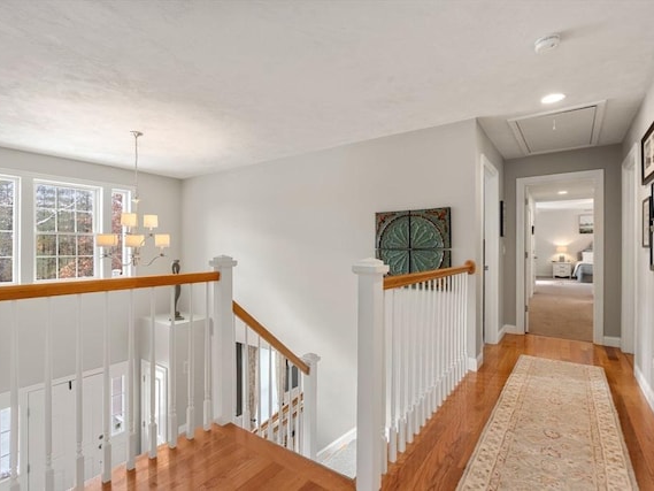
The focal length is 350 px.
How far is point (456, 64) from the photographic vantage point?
2371 millimetres

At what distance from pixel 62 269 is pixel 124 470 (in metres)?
4.24

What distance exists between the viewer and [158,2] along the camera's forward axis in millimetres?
1805

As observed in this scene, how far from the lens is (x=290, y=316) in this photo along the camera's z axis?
4.80 meters

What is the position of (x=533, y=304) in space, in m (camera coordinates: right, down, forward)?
(4.04, 1.14, 6.71)

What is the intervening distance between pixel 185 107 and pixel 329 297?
8.64 feet

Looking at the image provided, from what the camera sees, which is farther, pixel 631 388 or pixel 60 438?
pixel 60 438

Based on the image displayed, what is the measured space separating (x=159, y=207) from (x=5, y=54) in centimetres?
397

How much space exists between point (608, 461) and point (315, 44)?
2.91 meters

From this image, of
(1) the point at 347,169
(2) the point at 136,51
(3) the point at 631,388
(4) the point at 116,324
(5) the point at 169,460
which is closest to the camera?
(5) the point at 169,460

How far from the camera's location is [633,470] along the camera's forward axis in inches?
70.1

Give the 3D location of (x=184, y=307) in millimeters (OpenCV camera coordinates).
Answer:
(-2567, 1118, 6306)

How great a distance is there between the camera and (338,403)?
424 cm

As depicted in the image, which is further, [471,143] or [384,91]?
[471,143]

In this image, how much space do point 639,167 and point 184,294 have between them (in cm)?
647

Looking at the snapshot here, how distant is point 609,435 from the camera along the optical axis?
210 cm

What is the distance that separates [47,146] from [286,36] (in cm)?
396

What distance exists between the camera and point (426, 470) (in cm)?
181

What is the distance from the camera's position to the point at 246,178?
5.43m

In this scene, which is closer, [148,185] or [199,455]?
[199,455]

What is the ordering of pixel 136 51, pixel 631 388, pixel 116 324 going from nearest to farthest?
pixel 136 51, pixel 631 388, pixel 116 324

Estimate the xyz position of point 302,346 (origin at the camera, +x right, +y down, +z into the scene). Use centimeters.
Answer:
(-32, 134, 462)

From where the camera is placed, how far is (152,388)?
6.21ft
